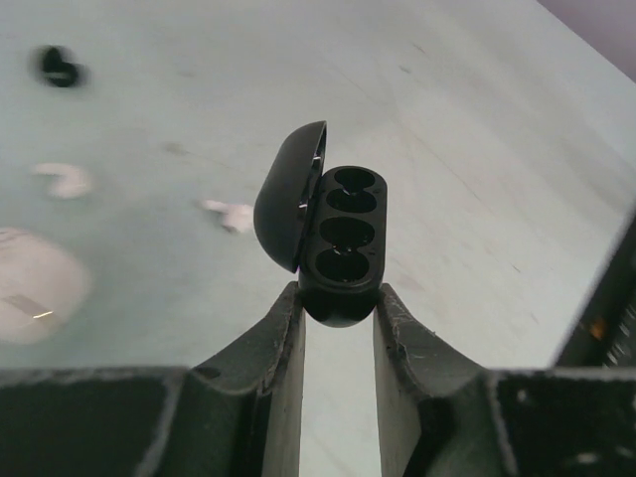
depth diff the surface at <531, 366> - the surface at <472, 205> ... -0.063 m
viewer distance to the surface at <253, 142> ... 0.298 m
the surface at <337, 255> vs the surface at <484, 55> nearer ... the surface at <337, 255>
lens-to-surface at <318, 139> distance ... 0.132 m
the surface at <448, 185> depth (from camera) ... 0.336 m
